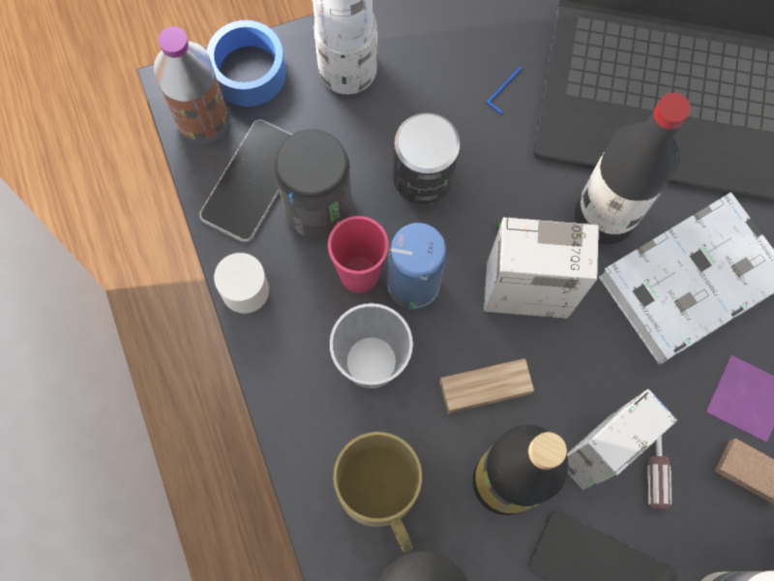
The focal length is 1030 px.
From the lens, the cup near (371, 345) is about 4.0 ft away.
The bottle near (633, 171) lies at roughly 3.5 ft from the camera.
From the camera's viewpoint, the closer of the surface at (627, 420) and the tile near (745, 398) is the surface at (627, 420).
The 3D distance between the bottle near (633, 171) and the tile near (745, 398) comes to 1.1 ft.
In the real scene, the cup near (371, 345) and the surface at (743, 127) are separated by 1.8 ft, point to point.
